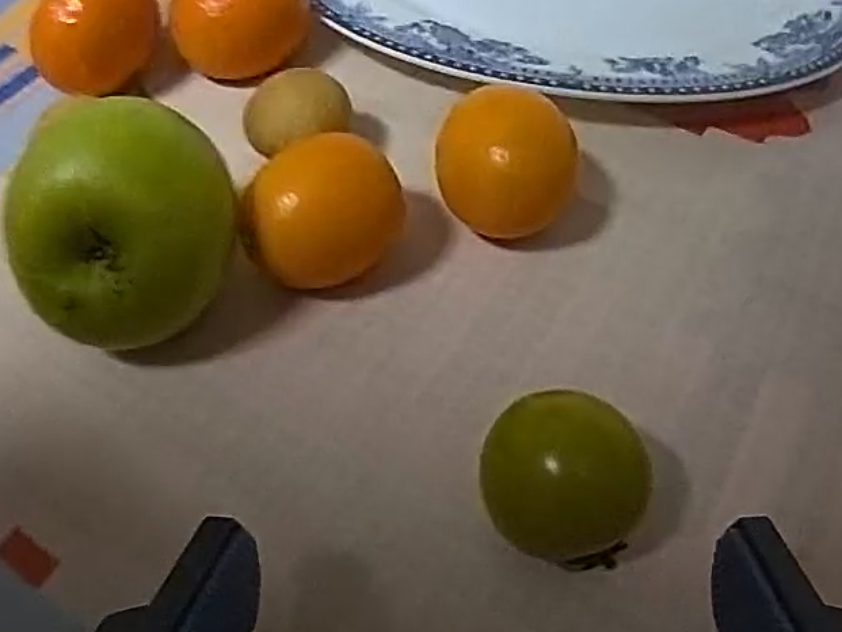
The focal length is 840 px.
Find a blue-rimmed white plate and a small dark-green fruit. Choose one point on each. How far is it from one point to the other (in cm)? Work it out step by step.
Blue-rimmed white plate: at (814, 22), depth ≈ 25.0 cm
Small dark-green fruit: at (566, 476), depth ≈ 12.7 cm
Difference across the image ≈ 15.3 cm
Depth difference = 25.0 - 12.7 = 12.3 cm
Straight-line distance = √(difference across the image² + depth difference²) = √(15.3² + 12.3²) = 19.6 cm
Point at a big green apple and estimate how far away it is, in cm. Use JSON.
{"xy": [118, 221], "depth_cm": 13.8}
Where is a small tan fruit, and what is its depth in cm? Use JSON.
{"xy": [298, 110], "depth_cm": 19.0}
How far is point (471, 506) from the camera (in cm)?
14.7
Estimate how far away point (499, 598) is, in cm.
13.5
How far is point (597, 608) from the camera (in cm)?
13.5
